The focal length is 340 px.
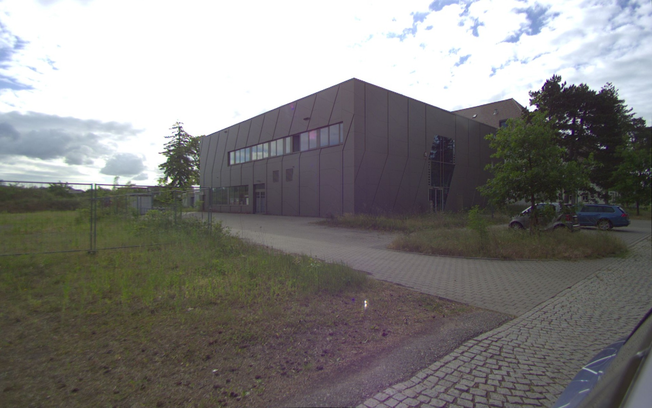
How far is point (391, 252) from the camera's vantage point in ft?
31.4

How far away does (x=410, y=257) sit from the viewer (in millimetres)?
8916

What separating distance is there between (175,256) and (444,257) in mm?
6980

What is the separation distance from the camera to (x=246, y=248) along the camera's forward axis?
886 cm

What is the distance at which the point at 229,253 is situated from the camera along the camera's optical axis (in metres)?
9.07

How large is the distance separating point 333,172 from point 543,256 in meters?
17.9

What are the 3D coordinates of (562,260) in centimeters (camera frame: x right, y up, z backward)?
(631, -151, -884)

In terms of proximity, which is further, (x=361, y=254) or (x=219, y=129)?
(x=219, y=129)

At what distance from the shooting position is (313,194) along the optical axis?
91.3ft

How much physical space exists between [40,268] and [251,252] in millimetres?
4498

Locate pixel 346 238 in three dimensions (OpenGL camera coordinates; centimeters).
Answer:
(98, -142, -1304)

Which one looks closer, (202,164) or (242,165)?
(242,165)

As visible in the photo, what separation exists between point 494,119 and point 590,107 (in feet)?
51.8

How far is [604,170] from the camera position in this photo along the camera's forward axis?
1627 inches

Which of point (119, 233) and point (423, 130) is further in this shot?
point (423, 130)

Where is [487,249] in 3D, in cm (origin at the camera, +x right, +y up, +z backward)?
(490, -138, -994)

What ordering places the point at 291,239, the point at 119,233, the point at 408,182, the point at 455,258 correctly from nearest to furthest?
the point at 455,258
the point at 291,239
the point at 119,233
the point at 408,182

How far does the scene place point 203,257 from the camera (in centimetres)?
835

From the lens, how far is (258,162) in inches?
1364

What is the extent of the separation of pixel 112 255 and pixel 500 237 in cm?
1104

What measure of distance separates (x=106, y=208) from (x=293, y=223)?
17080 mm

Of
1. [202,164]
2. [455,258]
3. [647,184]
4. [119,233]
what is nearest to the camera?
[455,258]

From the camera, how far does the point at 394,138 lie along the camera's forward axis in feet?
89.7
